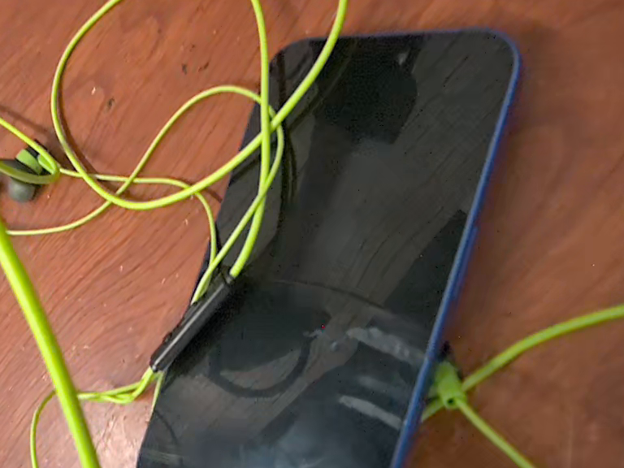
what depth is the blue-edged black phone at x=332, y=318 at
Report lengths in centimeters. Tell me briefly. In camera coordinates, the blue-edged black phone at x=332, y=318 has a depth of 15.3 cm.
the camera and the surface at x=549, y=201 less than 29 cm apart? yep
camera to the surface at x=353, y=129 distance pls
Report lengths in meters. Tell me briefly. The surface at x=353, y=129 is at a depth of 0.164 m.
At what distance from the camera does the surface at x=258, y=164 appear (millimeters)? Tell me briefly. From where the picture was taken, the surface at x=258, y=164 is about 172 mm away.
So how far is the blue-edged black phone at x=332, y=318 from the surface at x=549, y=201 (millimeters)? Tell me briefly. Going straight from the blue-edged black phone at x=332, y=318 to the surface at x=549, y=201 covers 56 mm.
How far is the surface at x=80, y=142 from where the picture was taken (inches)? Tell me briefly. From the lens, the surface at x=80, y=142 is about 8.0 in away.
